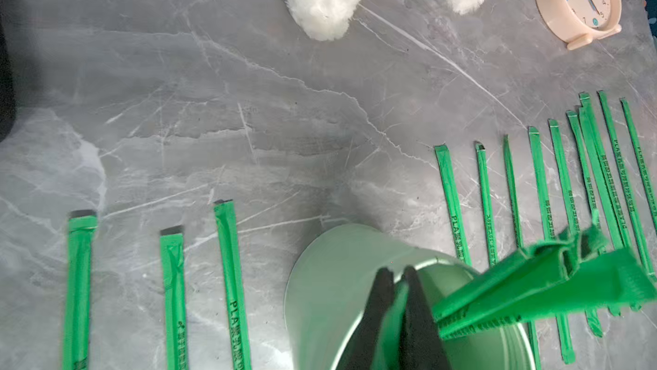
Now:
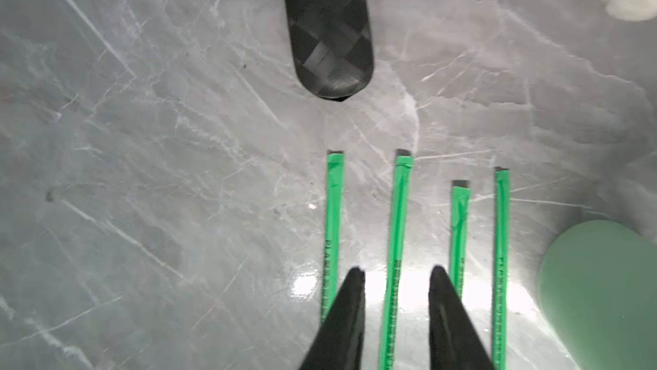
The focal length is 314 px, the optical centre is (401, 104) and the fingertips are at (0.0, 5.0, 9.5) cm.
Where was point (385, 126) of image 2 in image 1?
[51, 187]
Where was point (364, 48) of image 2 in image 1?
out of view
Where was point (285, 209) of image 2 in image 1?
out of view
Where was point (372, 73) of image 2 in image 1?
[15, 123]
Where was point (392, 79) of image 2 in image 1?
[60, 128]
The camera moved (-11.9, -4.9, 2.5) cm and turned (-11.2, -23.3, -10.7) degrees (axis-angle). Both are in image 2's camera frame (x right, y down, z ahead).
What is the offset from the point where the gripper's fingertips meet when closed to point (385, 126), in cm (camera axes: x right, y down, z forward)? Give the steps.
Same point in image 1: (51, 187)
Lens distortion: small
Without the rotation = (51, 187) rotated by (11.2, 23.3, 10.7) degrees = (256, 72)
Shift in x = 256 - 385 = -129 px
Pixels from centre = 256 - 401 = -145 px
Depth = (focal length · move right - pixels from centre · move ahead) / shift = (314 · (-11.9) - (-145) · 2.5) / (-129) = (-3736.6 - (-362.5)) / (-129) = -3374.1 / (-129) = 26.2 cm
Right of the camera ≈ -1.4 cm
Down from the camera ≈ 1.7 cm
Offset = (right, down, depth) - fingertips = (-1.4, 1.7, 26.2) - (0.0, 5.0, 9.5) = (-1.4, -3.3, 16.7) cm
Is that point where the fingertips would close? no
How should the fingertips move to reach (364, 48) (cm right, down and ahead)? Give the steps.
Same point in image 1: out of view, so can't triangulate
Depth by eye ≈ 23.2 cm
Right of the camera ≈ -2.7 cm
Down from the camera ≈ -3.9 cm
Offset = (right, down, depth) - fingertips = (-2.7, -3.9, 23.2) - (0.0, 5.0, 9.5) = (-2.7, -8.9, 13.7) cm
Is that point where the fingertips would close? no
